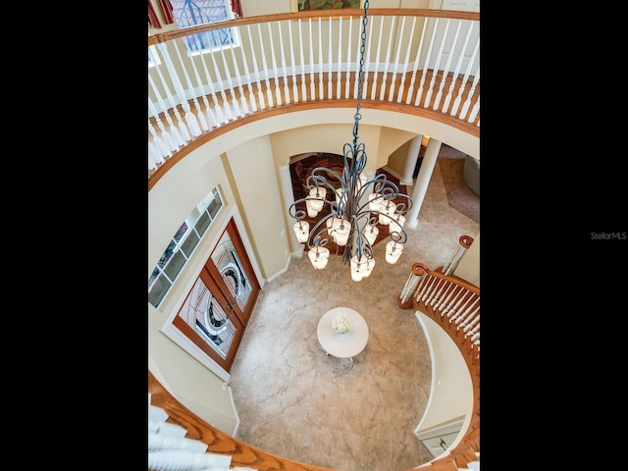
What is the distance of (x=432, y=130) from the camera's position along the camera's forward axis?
133 inches

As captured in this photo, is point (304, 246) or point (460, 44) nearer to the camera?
point (460, 44)

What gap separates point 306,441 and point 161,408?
324cm

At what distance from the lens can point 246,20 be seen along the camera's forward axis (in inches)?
109

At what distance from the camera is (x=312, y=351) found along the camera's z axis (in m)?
4.59

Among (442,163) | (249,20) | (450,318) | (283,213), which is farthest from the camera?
(442,163)

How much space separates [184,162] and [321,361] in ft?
11.2

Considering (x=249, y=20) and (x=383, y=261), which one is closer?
(x=249, y=20)

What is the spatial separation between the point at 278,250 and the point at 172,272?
2.30 metres

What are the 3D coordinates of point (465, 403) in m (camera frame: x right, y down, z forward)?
(1.52, 1.69, 2.90)

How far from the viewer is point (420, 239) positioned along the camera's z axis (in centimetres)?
598

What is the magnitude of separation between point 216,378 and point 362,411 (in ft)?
6.77

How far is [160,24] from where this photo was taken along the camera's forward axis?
10.1ft

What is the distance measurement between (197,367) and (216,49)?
3998 millimetres

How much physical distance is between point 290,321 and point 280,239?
1.43 m

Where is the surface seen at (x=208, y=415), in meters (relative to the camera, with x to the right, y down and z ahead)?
(-1.22, 2.08, 3.34)

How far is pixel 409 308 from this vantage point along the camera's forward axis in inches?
195

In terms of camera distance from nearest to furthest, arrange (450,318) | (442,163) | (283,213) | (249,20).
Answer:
(249,20) → (450,318) → (283,213) → (442,163)

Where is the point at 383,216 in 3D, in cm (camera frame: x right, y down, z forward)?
(49, -14, 205)

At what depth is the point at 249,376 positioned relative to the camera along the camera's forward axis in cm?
439

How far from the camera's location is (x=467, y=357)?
122 inches

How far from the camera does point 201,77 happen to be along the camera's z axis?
142 inches

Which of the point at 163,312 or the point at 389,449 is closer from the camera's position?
the point at 163,312
